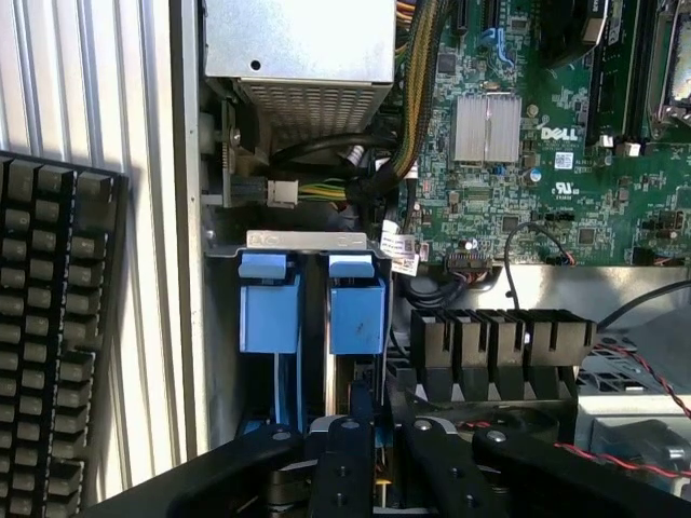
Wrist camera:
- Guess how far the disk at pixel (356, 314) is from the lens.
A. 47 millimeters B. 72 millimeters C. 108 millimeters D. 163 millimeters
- D
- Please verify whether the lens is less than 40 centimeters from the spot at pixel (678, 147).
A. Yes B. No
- A
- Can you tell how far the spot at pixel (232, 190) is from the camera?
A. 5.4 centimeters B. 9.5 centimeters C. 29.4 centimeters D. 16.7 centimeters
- D
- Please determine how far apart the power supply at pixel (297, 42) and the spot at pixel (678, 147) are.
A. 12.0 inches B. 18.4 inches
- A
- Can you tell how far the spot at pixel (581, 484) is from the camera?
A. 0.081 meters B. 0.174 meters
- A
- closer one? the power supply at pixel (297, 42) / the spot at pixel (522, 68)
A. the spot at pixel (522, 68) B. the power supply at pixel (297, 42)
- B
